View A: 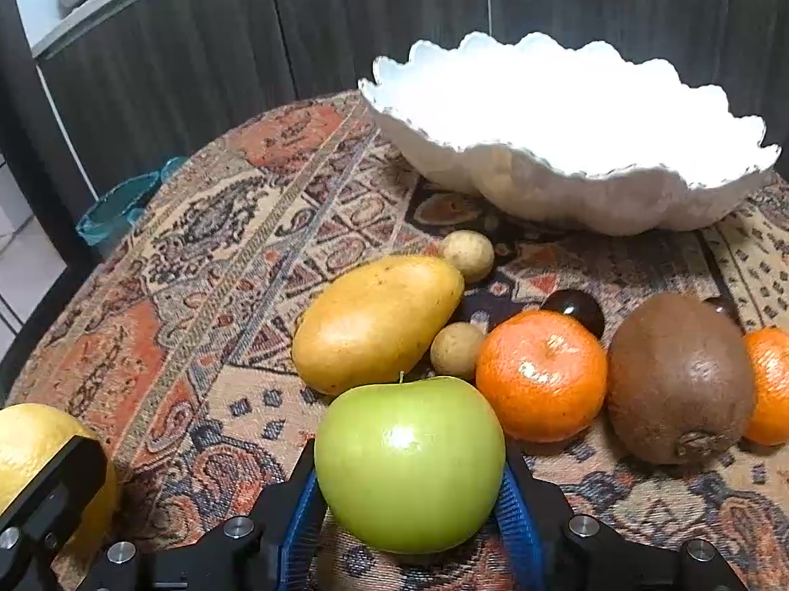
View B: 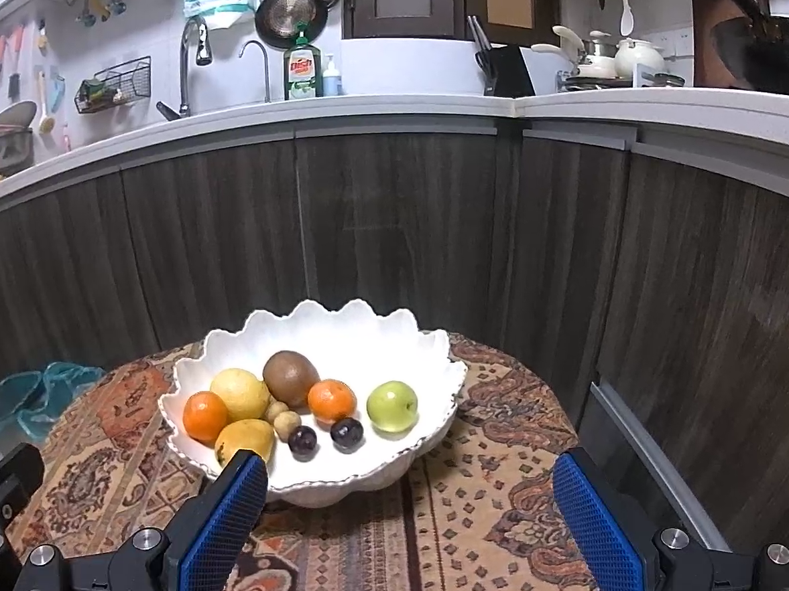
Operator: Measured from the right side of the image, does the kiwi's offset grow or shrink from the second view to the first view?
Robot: shrink
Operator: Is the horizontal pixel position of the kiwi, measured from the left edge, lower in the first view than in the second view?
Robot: no
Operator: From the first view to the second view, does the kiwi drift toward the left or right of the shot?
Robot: left
